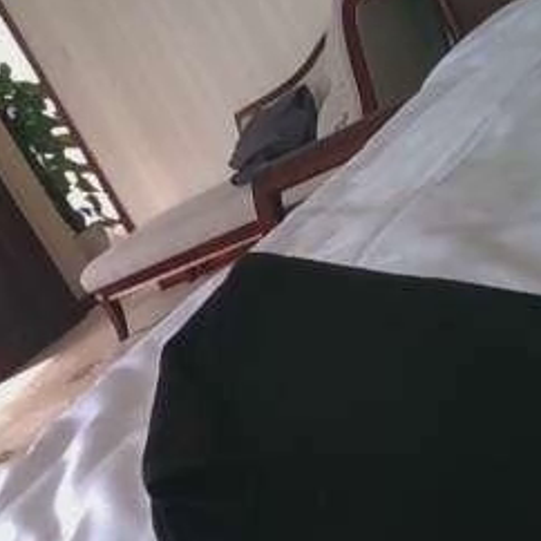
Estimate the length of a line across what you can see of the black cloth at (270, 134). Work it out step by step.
Real span ~ 40.7 cm
Opposite edges: (228, 163), (315, 105)
Apparent span = sqrt((315 - 228)**2 + (163 - 105)**2) = 105 px
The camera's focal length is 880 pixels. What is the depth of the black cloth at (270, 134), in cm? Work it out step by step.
Depth = focal length * real span / apparent span = 880 * 40.7 / 105 = 341.1 cm
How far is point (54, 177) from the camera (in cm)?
535.6
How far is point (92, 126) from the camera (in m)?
4.481
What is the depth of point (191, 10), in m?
3.850
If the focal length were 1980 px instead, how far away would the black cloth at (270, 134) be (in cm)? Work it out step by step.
Depth = focal length * real span / apparent span = 1980 * 40.7 / 105 = 767.5 cm
